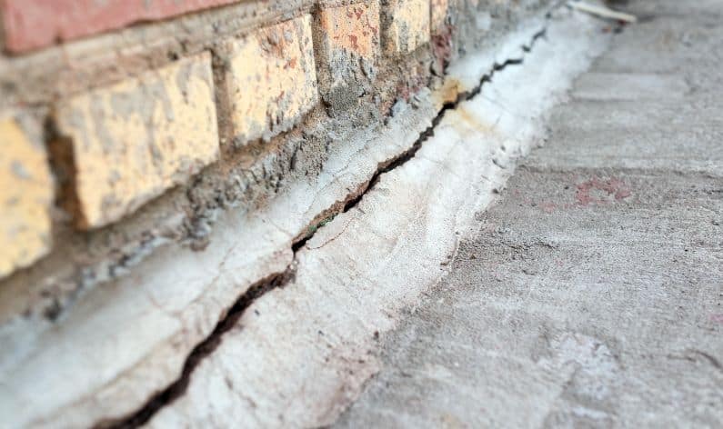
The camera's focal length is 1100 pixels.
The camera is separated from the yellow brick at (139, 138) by 70.7 cm.
